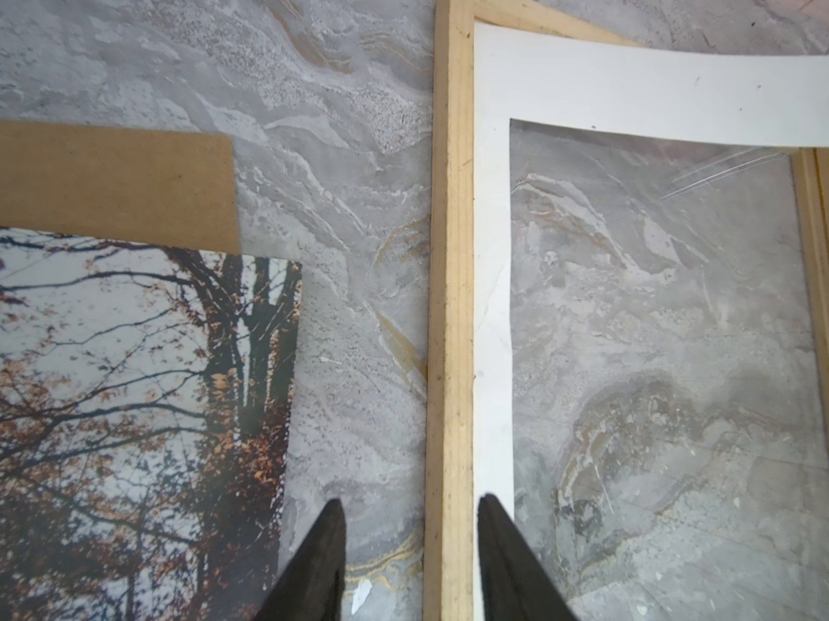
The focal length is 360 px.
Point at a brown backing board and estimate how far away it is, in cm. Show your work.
Position in the image: (74, 175)
Endpoints: (70, 234), (77, 124)
Apparent size = √((77 − 70)² + (234 − 124)²) = 110 px
Real size ≈ 4.0 cm
Distance = focal length × real size / apparent size = 360 × 4.0 / 110 = 13.1 cm
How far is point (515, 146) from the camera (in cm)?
20.8
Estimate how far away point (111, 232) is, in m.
0.138
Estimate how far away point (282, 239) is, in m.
0.161
